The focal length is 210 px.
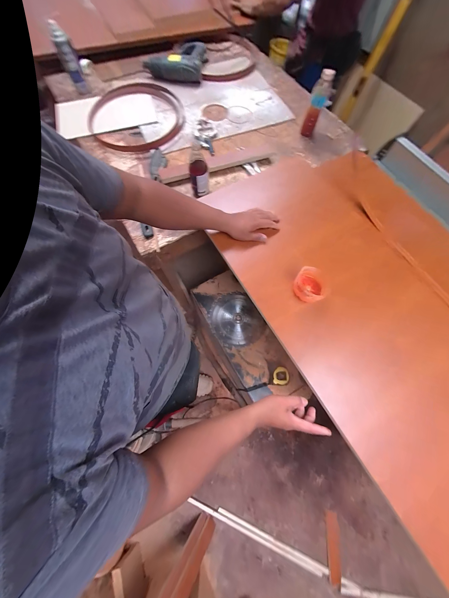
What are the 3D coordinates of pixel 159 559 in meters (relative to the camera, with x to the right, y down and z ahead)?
(-0.327, 1.319, 1.073)

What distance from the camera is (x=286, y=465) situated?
120.7cm

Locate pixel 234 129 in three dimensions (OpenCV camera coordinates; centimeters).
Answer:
(3.8, -67.7, 84.6)

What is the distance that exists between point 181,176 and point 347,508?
5.796ft

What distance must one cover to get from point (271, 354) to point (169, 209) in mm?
649

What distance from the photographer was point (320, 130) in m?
0.861

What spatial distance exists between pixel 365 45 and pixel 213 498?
2776 millimetres

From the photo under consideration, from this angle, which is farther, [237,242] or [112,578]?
[112,578]

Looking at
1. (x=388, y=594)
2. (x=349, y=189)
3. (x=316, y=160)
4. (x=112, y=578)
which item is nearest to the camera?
(x=349, y=189)

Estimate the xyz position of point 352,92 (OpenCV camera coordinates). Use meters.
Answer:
(0.852, -1.370, 1.408)

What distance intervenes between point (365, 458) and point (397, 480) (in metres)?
0.067

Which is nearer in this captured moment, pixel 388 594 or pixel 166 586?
pixel 166 586

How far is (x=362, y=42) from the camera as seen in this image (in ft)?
4.118

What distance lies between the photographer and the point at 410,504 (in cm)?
40.4

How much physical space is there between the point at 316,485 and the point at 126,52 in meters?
2.333

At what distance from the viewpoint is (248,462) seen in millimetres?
1236

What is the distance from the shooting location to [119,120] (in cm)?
88.8

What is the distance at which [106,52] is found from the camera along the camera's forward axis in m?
0.953

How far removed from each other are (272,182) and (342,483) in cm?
156.2

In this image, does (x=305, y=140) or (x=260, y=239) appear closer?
(x=260, y=239)

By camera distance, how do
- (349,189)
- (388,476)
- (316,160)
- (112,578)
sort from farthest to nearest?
(112,578)
(316,160)
(349,189)
(388,476)

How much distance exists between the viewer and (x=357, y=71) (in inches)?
51.59

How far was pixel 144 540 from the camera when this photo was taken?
1062mm
